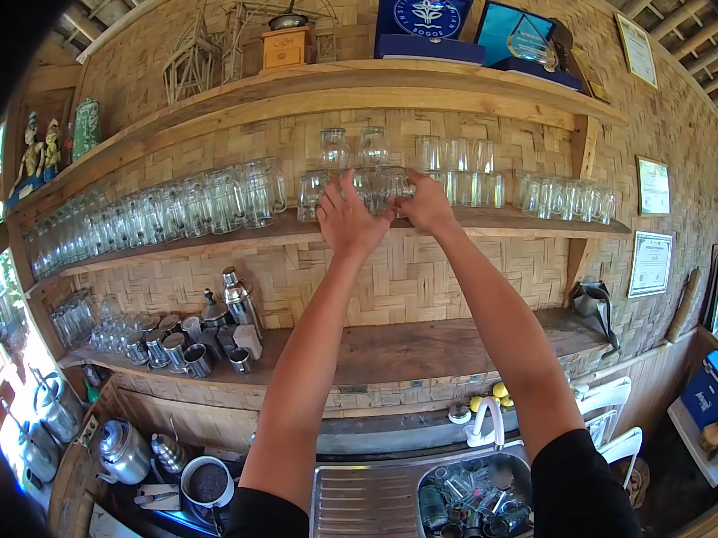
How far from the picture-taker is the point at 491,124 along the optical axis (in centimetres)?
56.0

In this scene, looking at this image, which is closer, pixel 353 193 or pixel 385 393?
pixel 353 193

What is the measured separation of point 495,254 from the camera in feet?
2.123

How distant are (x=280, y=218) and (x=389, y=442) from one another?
690mm

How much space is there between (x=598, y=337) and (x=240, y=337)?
3.000 feet

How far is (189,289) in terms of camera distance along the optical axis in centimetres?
68.8

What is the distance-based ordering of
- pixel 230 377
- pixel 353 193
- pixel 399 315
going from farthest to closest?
pixel 399 315
pixel 230 377
pixel 353 193

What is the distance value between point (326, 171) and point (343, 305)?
0.350 m

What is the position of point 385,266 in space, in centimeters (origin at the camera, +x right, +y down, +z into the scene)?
(6.4, -0.6, 66.8)

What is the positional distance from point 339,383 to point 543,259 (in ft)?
2.021

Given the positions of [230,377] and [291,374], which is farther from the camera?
[230,377]

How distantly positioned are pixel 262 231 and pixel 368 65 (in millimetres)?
351

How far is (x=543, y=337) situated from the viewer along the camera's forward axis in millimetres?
249

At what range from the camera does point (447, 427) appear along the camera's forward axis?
0.694 meters

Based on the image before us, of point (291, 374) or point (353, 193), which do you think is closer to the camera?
point (291, 374)

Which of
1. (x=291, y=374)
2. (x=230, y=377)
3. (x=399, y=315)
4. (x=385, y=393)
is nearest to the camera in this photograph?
(x=291, y=374)

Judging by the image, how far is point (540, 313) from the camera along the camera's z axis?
0.655 metres

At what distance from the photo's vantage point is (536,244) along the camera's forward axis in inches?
24.82

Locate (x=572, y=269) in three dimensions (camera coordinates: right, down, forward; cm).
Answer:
(61.2, -0.6, 62.1)

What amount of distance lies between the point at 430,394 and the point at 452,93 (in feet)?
2.730

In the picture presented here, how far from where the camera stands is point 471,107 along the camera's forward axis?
1.720 ft

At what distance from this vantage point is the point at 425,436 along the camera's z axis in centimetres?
70.7

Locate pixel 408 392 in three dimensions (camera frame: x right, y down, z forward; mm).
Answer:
(145, 378, 772)
